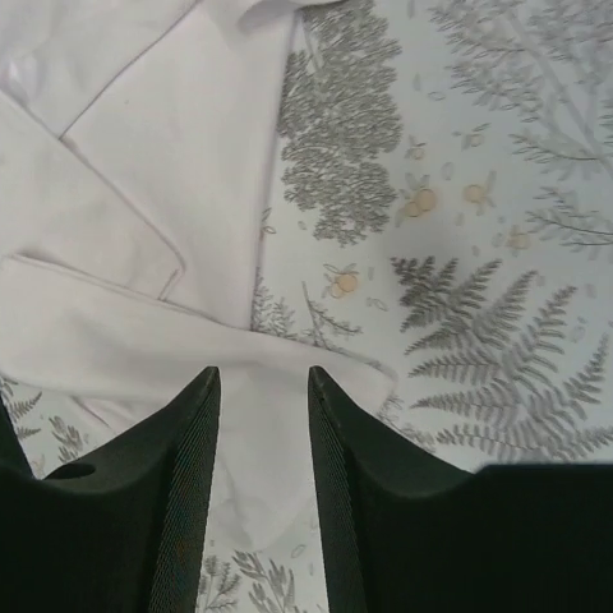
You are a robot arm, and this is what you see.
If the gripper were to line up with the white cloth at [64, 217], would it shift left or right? Left
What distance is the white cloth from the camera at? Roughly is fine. 33 centimeters
